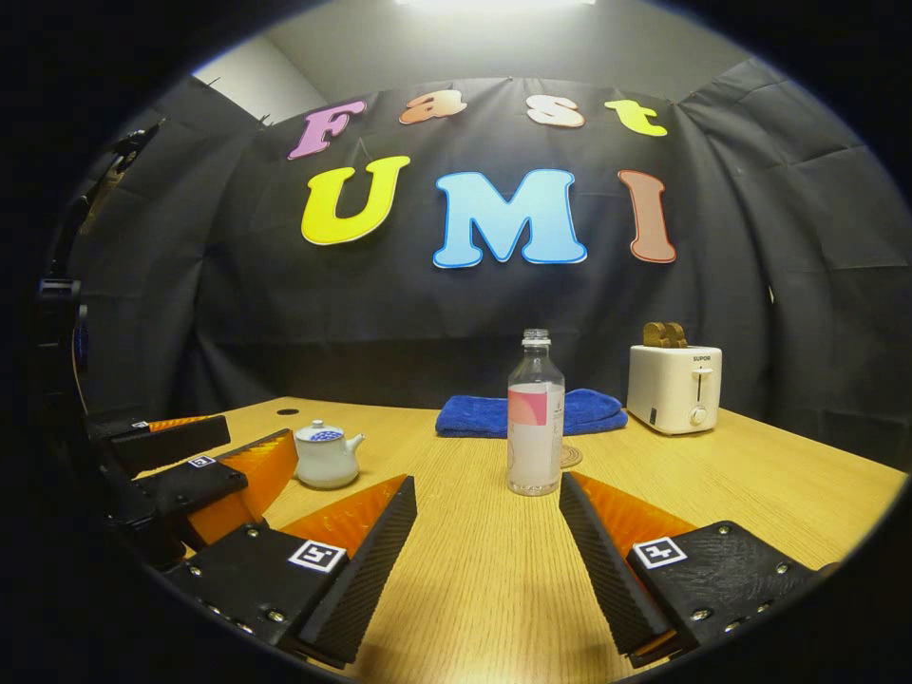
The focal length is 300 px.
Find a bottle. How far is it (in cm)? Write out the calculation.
Position in the image: (536, 378)
Edges: (508, 412), (562, 412)
Size in pixels = 562 - 508 = 54 px
True size ≈ 5.3 cm
Depth = focal length × true size / size in pixels = 300 × 5.3 / 54 = 29.4 cm
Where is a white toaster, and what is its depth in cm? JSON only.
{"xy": [675, 373], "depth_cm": 41.5}
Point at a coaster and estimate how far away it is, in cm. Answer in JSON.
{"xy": [570, 454], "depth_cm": 39.1}
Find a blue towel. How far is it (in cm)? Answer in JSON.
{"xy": [472, 416], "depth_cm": 52.1}
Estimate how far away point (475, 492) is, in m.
0.298
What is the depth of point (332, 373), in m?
0.690
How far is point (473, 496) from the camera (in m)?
0.288
